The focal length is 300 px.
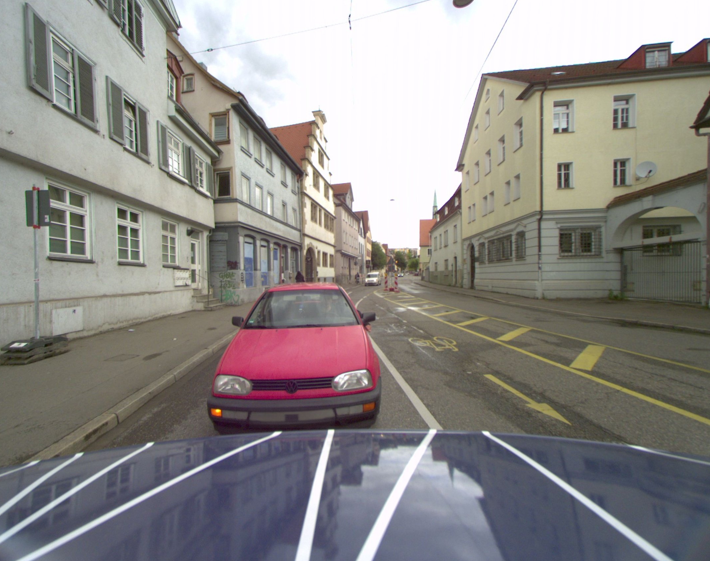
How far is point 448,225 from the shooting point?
110 ft

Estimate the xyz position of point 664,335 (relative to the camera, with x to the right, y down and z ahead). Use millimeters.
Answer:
(8047, 1440, 8617)

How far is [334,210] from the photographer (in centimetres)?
3377

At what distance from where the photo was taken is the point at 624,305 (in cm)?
1401

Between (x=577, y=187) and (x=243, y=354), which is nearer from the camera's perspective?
(x=243, y=354)

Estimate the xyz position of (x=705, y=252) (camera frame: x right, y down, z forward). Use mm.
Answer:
(12446, -1002, 11890)

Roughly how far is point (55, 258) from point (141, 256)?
2.77 m

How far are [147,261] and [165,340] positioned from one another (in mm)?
3235

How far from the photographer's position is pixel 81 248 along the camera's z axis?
6565mm

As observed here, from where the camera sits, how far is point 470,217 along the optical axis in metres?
26.3

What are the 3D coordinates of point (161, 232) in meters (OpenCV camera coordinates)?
(-6.64, -1.62, 9.75)

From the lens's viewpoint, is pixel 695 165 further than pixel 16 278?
Yes

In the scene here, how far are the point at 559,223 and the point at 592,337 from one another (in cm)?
1029

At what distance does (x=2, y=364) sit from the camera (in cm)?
439

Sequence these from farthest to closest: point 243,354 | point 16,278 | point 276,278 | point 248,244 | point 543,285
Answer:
1. point 276,278
2. point 543,285
3. point 248,244
4. point 16,278
5. point 243,354

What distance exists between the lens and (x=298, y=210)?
912 inches

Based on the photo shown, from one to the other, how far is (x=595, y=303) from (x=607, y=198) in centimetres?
534

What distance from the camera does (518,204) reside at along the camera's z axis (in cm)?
1809

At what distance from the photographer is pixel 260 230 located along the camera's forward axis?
51.9ft

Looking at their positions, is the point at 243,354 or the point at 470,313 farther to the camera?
the point at 470,313

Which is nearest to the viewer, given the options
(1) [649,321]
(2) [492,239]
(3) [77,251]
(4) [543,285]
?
(3) [77,251]

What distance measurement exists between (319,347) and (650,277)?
19742 mm

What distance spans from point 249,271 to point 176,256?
4.67 m
